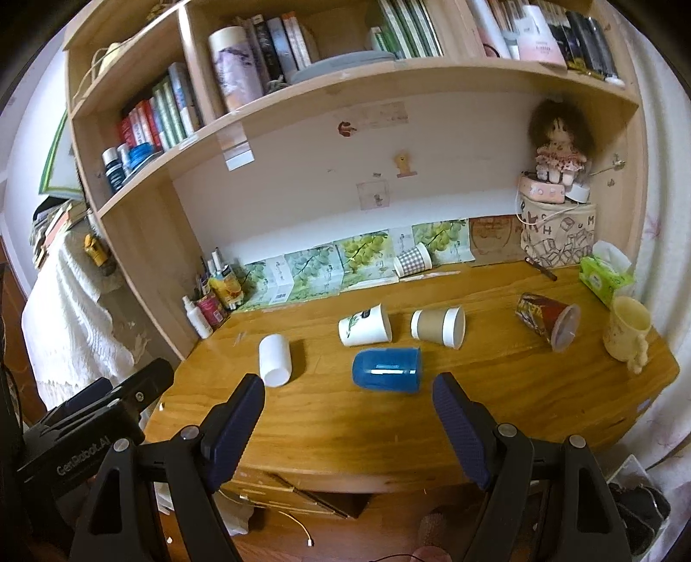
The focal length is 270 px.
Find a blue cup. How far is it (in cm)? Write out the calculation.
Pixel: (387, 370)
Edges: (386, 347), (386, 391)
Size in pixels = 391 - 347 = 44 px
Real size ≈ 6.7 cm
Depth = focal length · real size / size in pixels = 270 · 6.7 / 44 = 41.1 cm
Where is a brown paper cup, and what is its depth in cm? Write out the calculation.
Pixel: (439, 327)
Edges: (438, 308), (438, 344)
Size in pixels = 344 - 308 = 36 px
Real size ≈ 5.9 cm
Depth = focal length · real size / size in pixels = 270 · 5.9 / 36 = 44.2 cm
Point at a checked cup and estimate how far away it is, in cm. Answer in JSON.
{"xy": [413, 260], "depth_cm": 62.7}
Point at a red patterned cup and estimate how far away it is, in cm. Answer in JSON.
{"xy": [546, 318], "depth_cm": 34.6}
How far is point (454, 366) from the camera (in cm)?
40.8
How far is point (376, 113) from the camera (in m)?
0.498
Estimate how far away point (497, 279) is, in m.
0.554
